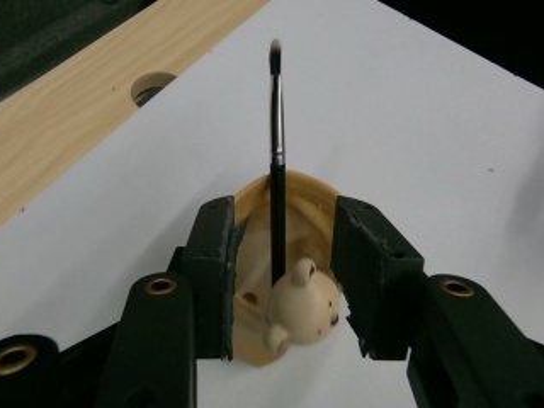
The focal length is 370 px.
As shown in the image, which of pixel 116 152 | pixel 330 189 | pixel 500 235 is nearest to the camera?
pixel 330 189

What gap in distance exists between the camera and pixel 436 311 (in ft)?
0.219

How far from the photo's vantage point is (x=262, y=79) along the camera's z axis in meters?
0.322

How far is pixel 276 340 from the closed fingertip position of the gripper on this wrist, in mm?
43

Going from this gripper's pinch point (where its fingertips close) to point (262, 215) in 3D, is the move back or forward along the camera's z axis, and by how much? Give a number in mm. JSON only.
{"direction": "forward", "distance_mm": 76}

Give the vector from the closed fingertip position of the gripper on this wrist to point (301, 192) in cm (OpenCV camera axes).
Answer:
(1.2, -1.3, 8.2)

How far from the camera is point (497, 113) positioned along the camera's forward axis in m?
0.363

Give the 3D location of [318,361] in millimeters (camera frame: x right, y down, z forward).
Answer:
(28, 94, 222)

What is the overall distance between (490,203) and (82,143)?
33.1 centimetres

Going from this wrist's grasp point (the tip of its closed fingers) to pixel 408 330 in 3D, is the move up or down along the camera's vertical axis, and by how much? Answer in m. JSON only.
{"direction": "down", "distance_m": 0.019}

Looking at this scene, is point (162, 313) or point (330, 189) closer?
point (162, 313)

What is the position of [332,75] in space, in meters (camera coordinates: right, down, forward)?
(0.055, -0.118, 0.342)

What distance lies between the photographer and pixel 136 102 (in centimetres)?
31.5

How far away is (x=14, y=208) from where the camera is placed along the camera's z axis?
0.810ft

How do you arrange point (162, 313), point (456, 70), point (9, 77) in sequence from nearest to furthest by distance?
point (162, 313), point (456, 70), point (9, 77)

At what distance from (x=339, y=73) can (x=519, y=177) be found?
0.595ft

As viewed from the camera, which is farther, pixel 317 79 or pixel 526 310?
pixel 317 79

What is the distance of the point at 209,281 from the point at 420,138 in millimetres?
298

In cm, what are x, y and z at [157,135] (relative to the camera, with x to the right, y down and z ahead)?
(-8.6, -5.2, 27.3)

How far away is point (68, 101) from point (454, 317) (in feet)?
1.066

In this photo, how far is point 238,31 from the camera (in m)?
0.346

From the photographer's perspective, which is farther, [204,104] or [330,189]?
[204,104]

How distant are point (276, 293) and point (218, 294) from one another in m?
0.064

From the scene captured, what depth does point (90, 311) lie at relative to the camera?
0.680ft

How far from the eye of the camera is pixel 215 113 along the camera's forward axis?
0.966ft

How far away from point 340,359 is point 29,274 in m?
0.192

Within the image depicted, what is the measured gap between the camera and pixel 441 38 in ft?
1.325
